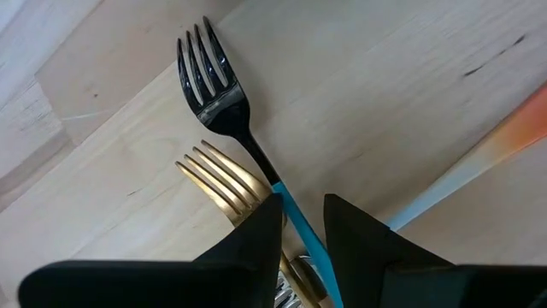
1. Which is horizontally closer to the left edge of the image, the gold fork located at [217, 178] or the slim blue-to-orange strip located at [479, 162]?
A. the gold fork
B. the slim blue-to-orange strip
A
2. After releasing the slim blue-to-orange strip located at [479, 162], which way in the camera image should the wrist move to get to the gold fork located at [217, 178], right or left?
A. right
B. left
B
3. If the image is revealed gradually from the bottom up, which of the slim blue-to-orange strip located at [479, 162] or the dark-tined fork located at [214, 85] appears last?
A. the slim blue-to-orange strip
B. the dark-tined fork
B
